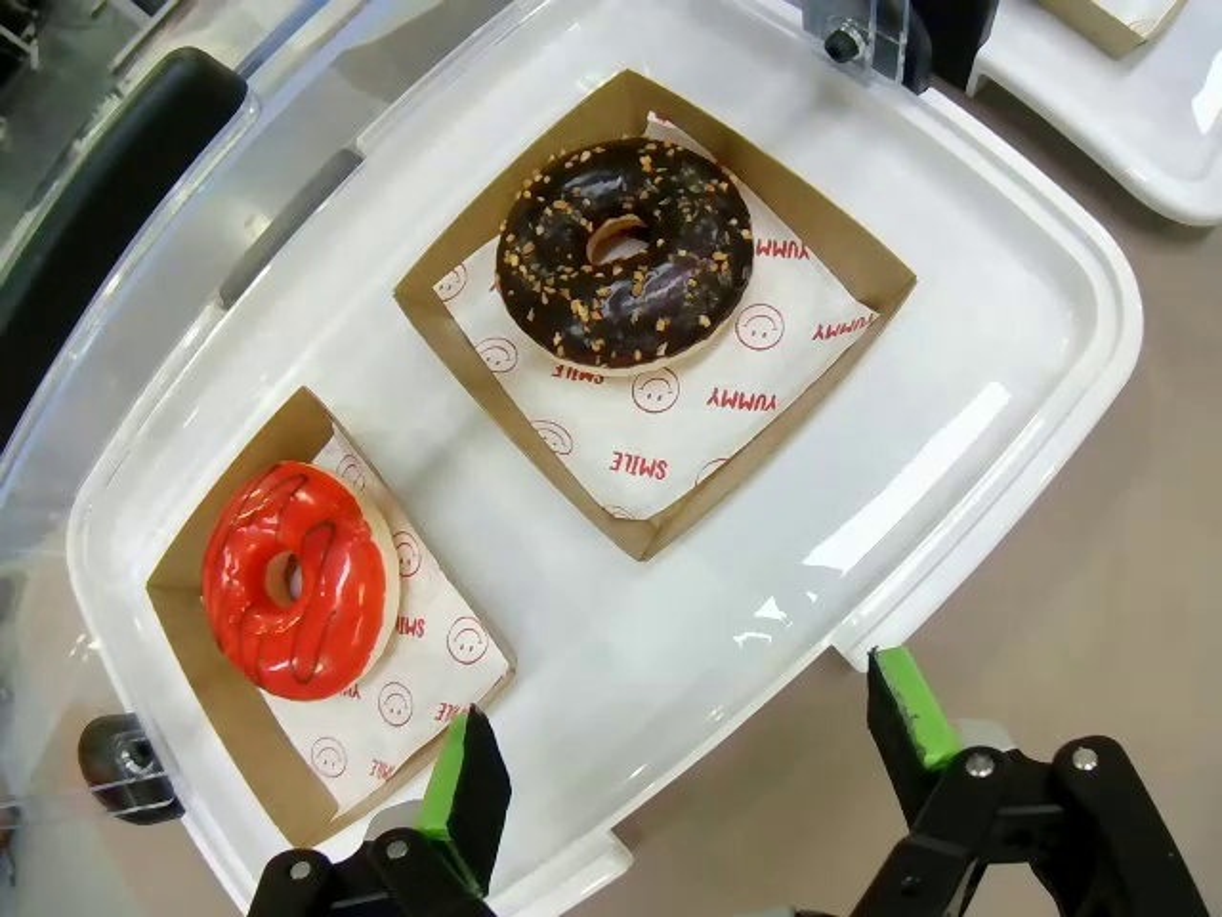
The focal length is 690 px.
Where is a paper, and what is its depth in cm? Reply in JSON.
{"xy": [646, 434], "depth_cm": 25.0}
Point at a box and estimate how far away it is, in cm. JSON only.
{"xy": [617, 109], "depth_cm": 24.6}
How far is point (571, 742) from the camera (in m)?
0.241
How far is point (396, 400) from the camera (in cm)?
27.8
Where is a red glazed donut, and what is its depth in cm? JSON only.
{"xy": [302, 648], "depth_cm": 23.9}
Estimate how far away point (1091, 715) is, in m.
0.204
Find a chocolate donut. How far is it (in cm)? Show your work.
Position in the image: (631, 314)
Edges: (499, 280), (750, 228)
Size in pixels = √((750 − 499)² + (280 − 228)²) = 256 px
Actual size ≈ 9.0 cm
Depth = focal length × actual size / size in pixels = 690 × 9.0 / 256 = 24.3 cm
